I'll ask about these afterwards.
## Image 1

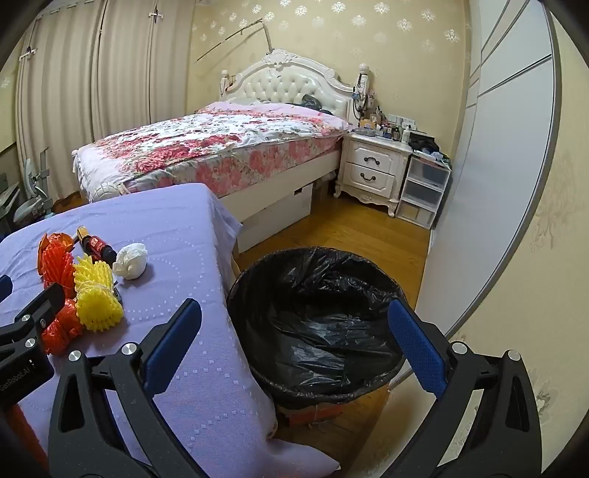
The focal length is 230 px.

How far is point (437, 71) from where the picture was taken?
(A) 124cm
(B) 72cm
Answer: A
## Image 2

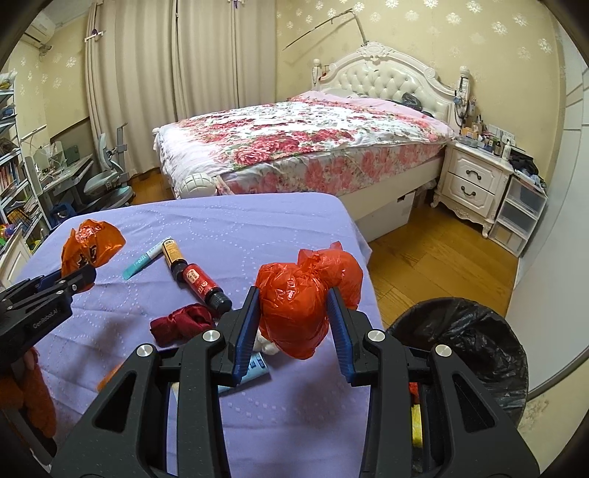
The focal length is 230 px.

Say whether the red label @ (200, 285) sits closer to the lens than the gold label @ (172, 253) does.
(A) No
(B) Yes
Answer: B
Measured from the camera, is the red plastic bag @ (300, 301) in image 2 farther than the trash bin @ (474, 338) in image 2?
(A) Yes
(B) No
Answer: B
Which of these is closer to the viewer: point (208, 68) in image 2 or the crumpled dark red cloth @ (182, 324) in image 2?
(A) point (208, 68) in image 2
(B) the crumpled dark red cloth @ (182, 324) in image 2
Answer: B
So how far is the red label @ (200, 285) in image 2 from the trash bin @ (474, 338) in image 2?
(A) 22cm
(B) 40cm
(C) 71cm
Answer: B
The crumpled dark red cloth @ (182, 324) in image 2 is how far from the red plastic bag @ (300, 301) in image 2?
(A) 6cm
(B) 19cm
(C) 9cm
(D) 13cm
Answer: D
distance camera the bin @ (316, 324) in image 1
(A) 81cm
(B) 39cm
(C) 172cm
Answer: B
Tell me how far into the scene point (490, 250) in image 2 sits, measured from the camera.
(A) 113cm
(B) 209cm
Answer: A
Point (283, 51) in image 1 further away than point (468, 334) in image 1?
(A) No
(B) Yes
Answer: B
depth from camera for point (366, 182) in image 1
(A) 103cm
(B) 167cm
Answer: B
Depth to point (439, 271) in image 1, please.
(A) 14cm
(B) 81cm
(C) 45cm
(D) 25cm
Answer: B
